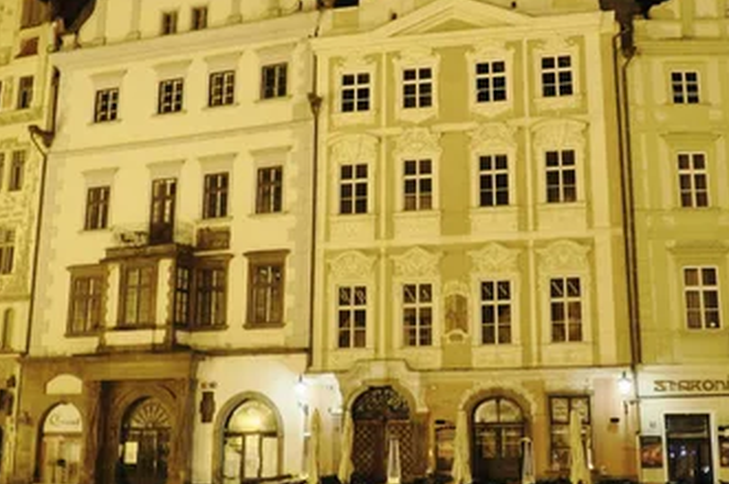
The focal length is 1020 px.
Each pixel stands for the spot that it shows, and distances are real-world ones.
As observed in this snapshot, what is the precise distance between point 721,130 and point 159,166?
61.1 feet

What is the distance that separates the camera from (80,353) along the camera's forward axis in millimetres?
34874

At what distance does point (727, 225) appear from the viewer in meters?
30.3

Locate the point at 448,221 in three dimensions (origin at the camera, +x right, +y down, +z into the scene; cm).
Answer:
(261, -66, 3189)

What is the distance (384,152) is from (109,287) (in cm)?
1002

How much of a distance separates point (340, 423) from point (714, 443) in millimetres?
10878

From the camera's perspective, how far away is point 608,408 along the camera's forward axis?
2932 cm

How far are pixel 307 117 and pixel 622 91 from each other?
10258mm

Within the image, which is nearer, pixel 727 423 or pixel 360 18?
pixel 727 423

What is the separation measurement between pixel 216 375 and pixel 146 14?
1374cm

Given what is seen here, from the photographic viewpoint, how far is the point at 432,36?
33.2 meters

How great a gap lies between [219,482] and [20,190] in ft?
43.9

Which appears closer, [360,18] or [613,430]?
[613,430]

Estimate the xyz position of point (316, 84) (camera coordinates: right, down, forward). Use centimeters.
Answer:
(-162, -528, 3419)

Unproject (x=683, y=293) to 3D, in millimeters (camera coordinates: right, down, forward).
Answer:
(9446, 1530, 30079)

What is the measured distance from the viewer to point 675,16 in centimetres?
3211

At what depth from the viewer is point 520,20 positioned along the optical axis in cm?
3240

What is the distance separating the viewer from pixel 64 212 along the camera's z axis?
36599mm

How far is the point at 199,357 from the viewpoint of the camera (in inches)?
1301

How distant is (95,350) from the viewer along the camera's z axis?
34.0m
